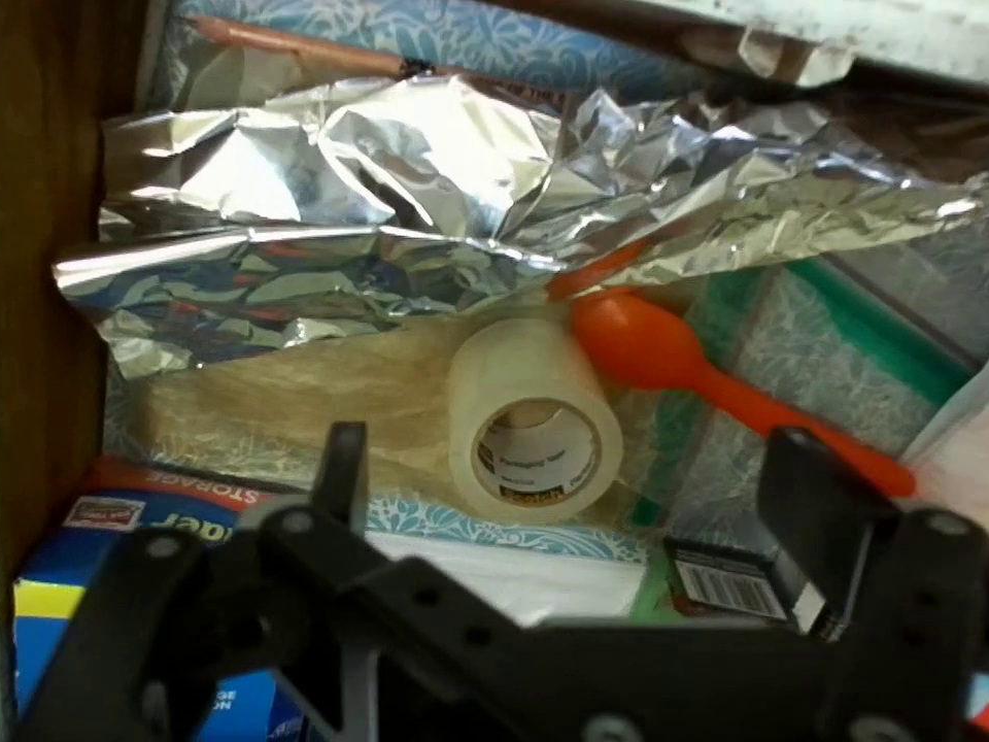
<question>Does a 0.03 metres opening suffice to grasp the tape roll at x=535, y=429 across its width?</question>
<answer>no</answer>
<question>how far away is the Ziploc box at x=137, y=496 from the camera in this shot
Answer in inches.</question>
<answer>11.4</answer>
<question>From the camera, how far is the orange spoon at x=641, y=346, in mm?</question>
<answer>273</answer>
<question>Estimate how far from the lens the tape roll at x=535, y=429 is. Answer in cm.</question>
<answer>27.1</answer>
